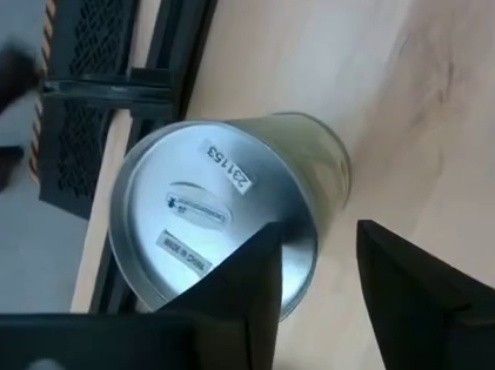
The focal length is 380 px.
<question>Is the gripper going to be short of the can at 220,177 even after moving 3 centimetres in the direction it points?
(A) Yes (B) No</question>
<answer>B</answer>
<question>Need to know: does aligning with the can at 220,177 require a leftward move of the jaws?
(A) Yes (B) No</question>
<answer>A</answer>
